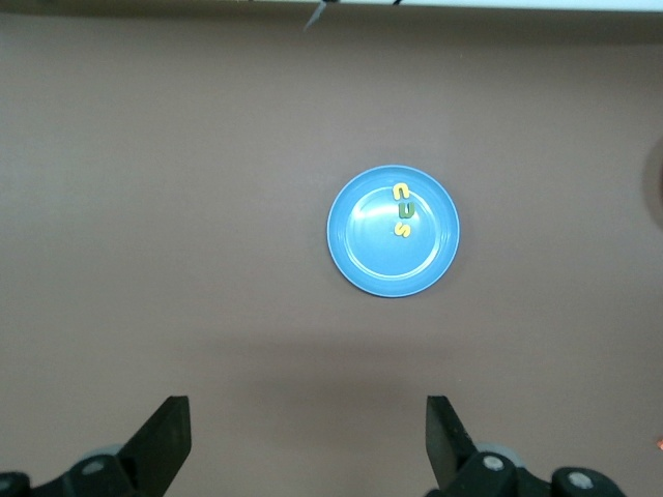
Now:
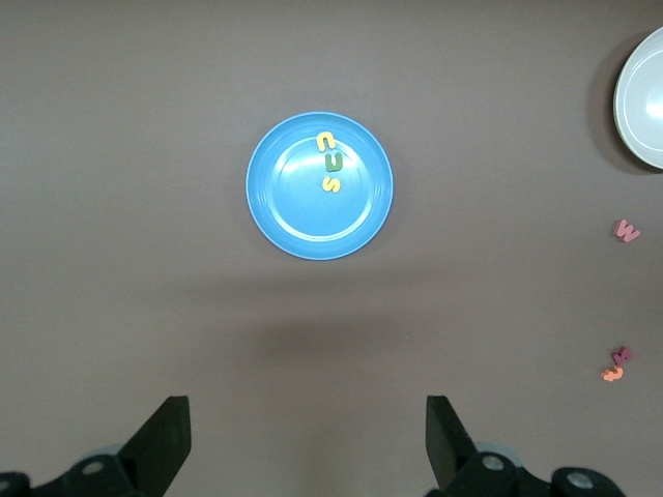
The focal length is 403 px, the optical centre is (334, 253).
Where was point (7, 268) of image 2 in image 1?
[109, 277]
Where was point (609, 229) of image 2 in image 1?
[661, 294]
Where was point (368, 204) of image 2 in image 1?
[434, 250]
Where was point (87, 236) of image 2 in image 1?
[181, 255]
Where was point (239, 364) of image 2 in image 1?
[299, 389]
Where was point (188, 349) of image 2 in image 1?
[254, 368]
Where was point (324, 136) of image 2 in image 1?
[400, 186]
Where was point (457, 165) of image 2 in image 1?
[518, 222]
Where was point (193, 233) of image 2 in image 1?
[273, 261]
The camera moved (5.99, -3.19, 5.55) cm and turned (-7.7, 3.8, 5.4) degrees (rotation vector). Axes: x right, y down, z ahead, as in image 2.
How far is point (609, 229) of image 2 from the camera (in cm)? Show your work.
Same point in image 1: (661, 294)
Lens distortion: small
With the camera's turn undone = (661, 294) rotated by (7.7, -3.8, -5.4) degrees = (619, 211)
Shift in y = 211 − 229 = -18 px
Pixels from centre = 211 − 253 = -42 px
Depth = (focal length × move down − pixels from centre × move ahead) / shift = (403 × (-3.19) − (-42) × 5.55) / (-18) = (-1285.57 − (-233.1)) / (-18) = -1052.47 / (-18) = 58.5 cm
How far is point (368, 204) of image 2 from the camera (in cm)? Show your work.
Same point in image 1: (434, 250)
Lens distortion: small
With the camera's turn undone = (434, 250) rotated by (7.7, -3.8, -5.4) degrees = (404, 188)
Shift in x = 404 − 368 = 36 px
Pixels from centre = 404 − 334 = 70 px
Depth = (focal length × move right − pixels from centre × move ahead) / shift = (403 × 5.99 − 70 × 5.55) / 36 = (2413.97 − 388.5) / 36 = 2025.47 / 36 = 56.3 cm
